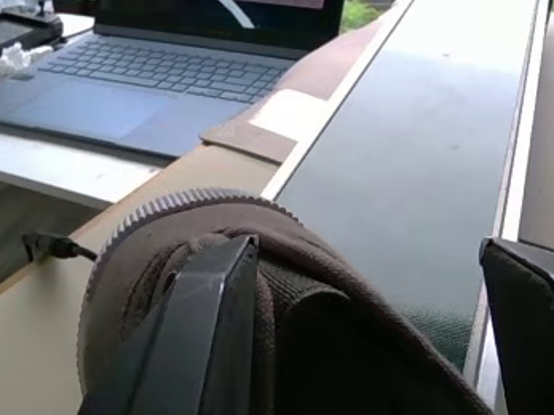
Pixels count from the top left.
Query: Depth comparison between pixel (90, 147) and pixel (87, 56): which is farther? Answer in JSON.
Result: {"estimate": "pixel (87, 56)"}
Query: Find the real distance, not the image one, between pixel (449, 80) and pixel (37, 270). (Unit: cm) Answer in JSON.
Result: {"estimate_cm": 22}
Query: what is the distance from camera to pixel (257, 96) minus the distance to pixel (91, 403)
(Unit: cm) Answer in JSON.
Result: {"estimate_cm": 57}
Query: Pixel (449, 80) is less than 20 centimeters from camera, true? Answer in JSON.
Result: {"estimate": false}
